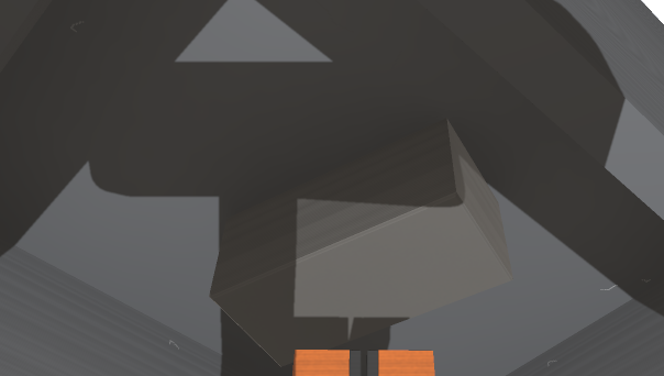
Query: What is the depth value of pixel x=42, y=192?
Result: 18.5 cm
Query: How much depth separates pixel x=355, y=94 from pixel x=123, y=308?
Result: 4.4 cm
Query: At what distance from the camera does the bin at x=306, y=86 appear?
Result: 16.3 cm
Query: i need the depth for pixel x=408, y=158
Result: 16.3 cm
Query: I want to know how far pixel x=19, y=173 is from the camera.
Result: 18.2 cm
